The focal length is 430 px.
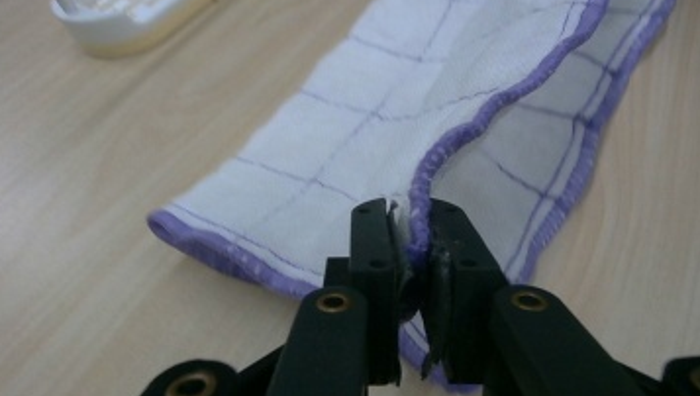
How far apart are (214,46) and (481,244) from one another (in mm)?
223

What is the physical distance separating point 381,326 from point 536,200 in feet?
0.365

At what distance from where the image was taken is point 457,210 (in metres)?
0.100

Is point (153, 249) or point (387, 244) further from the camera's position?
point (153, 249)

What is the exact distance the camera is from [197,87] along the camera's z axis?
0.768 feet

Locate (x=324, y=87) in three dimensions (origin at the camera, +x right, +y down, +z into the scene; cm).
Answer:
(-1.3, -5.6, 21.9)

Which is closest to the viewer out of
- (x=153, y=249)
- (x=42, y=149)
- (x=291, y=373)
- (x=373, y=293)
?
(x=291, y=373)

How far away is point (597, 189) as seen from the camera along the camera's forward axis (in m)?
0.166

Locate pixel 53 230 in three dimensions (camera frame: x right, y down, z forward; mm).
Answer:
(-129, 14, 190)

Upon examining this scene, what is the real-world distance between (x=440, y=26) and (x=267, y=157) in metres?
0.117

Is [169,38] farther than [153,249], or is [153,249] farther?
[169,38]

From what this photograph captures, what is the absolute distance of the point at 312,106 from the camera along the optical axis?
0.696ft

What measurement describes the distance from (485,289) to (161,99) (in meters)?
0.213

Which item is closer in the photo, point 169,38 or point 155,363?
point 155,363

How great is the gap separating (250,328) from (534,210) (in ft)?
0.375

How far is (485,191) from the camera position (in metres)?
0.161

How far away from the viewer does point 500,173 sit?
0.543 feet

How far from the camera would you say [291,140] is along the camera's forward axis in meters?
0.201

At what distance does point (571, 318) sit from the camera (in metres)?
0.062

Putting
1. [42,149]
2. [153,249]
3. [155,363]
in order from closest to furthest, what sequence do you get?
[155,363]
[153,249]
[42,149]

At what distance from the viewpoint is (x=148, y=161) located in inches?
8.14

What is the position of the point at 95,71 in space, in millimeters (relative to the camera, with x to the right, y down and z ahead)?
(-148, -74, 255)

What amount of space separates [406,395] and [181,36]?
24.0cm
